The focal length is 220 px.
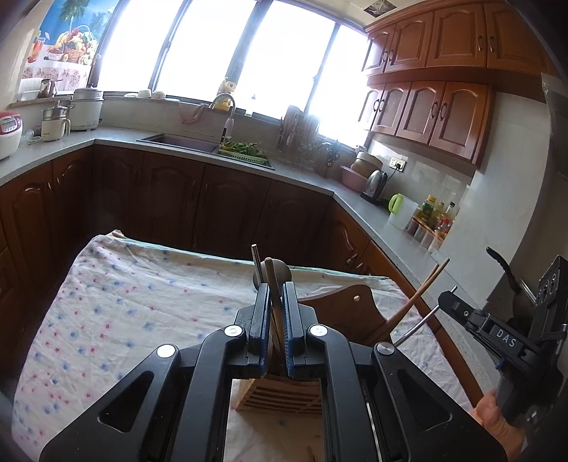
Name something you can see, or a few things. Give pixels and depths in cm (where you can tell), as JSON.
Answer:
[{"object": "wooden stick", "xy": [274, 291]}, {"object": "cloth-covered bench", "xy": [116, 302], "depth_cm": 26.4}, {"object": "wooden holder", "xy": [280, 395], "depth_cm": 16.5}]

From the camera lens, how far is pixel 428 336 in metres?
0.401

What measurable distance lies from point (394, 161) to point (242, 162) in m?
1.171

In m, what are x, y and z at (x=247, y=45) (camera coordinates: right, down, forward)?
(-0.208, -1.527, 1.287)

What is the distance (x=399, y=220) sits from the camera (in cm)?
100.3

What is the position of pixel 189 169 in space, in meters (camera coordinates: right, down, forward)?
(-0.435, -0.328, 1.044)

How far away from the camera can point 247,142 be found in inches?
58.92

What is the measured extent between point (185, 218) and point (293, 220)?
0.621 meters

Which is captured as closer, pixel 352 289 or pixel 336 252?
pixel 352 289

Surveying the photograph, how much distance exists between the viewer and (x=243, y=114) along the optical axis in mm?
1424

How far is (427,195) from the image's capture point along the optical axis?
43.80 inches

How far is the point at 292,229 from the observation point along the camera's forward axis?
1.294 meters

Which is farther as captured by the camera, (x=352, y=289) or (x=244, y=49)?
(x=244, y=49)

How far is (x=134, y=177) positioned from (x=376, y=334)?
125.9 cm

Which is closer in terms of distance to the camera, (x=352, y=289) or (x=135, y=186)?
(x=352, y=289)

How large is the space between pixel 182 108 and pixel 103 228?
0.999m

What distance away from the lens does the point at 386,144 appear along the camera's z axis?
5.207 ft

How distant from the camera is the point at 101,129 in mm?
1085
